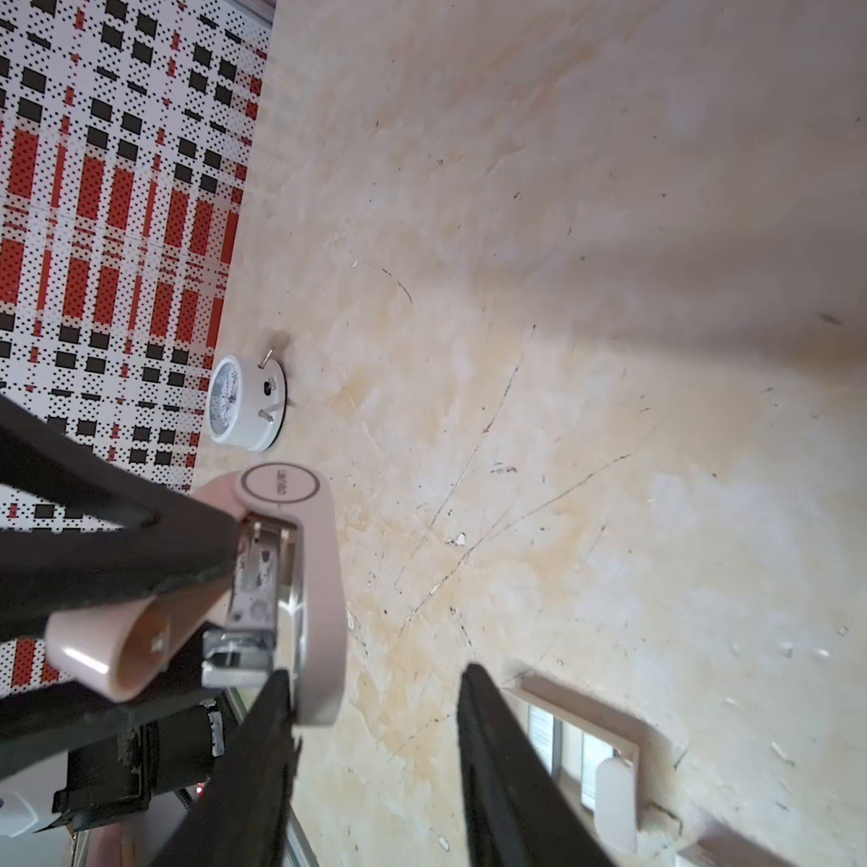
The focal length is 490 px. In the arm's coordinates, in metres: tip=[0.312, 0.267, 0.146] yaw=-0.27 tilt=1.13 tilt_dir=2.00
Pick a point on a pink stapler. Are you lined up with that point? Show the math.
Pink stapler: pixel (316, 593)
Spot straight below the gripper: (365, 701)
Gap right in the image ≈ -0.002 m
Gap up in the image ≈ 0.019 m
Image right, in the arm's axes = (cos(yaw), sin(yaw)) = (cos(-0.27), sin(-0.27)) = (0.964, -0.267)
Image up, in the arm's axes = (-sin(yaw), cos(yaw)) = (0.267, 0.964)
Move = gap right · image right + gap up · image up = -0.002 · (0.964, -0.267) + 0.019 · (0.267, 0.964) = (0.003, 0.019) m
New position = tip + move = (0.312, 0.267) + (0.003, 0.019) = (0.315, 0.286) m
Distance to move = √(0.003² + 0.019²) = 0.019 m
Lined up (within 0.02 m)? 0.019 < 0.02, so yes
